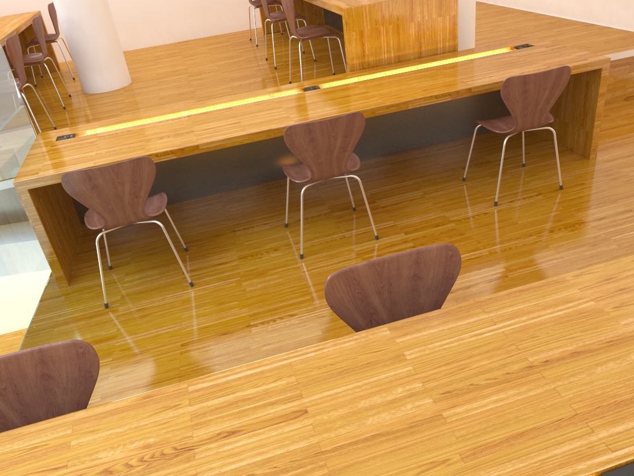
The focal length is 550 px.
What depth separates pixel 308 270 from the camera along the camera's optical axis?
272 cm

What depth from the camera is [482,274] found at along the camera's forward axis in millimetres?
2522

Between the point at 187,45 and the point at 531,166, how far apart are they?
438 centimetres

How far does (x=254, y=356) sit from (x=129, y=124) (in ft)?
5.49

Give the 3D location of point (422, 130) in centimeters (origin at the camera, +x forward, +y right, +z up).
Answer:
(381, 73, 74)

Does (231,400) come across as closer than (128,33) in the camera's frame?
Yes

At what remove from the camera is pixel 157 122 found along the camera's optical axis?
3.08m

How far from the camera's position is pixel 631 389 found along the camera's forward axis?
3.65 ft

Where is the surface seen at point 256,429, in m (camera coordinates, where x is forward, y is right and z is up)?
(1.14, -0.13, -0.39)

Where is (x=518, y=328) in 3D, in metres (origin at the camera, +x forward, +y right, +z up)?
(1.31, 0.47, -0.21)

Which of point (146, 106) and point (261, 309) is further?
point (146, 106)

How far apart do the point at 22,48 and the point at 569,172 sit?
17.7 feet

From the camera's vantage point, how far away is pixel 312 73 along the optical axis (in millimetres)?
4528

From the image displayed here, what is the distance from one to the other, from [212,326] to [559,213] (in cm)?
186

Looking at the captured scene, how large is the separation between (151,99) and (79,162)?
6.37 feet

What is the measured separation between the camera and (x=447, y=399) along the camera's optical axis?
1.15 m

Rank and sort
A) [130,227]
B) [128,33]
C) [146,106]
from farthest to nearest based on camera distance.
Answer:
1. [128,33]
2. [146,106]
3. [130,227]

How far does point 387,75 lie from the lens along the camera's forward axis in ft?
10.9

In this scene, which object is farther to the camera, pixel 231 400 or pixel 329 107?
pixel 329 107

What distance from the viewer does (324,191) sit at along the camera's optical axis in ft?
11.4

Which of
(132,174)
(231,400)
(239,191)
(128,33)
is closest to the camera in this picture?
(231,400)

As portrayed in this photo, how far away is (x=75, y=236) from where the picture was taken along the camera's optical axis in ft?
10.7

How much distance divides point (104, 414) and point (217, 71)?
4240 millimetres
